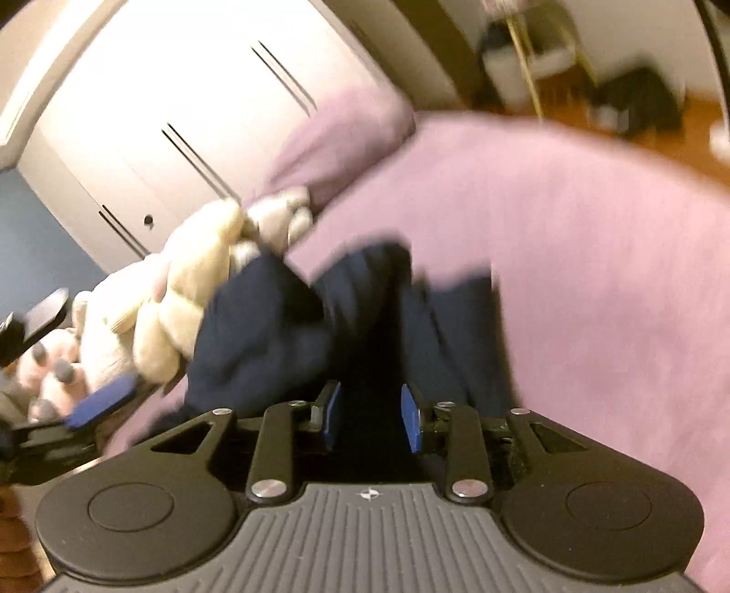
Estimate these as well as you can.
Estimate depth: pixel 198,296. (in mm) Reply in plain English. Pixel 198,296 sits 661 millimeters from the camera.
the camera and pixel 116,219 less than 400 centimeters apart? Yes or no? Yes.
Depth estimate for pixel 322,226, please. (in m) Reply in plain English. The estimated depth of pixel 322,226 from the camera is 0.762 meters.
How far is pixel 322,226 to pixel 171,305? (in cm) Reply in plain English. A straight line from pixel 322,226 to pixel 171,305 would be 39.6 centimeters long.
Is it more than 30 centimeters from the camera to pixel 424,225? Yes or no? Yes.
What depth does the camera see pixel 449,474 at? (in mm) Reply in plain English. Pixel 449,474 sits 61 millimeters from the camera.
